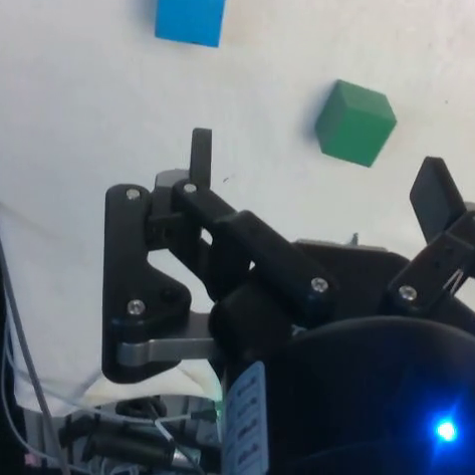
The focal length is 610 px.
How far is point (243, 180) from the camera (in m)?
0.61
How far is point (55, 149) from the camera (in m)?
0.59
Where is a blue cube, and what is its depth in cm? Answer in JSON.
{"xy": [190, 17], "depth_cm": 46.0}
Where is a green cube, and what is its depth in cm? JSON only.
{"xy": [357, 123], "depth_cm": 51.8}
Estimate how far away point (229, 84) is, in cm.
54.9
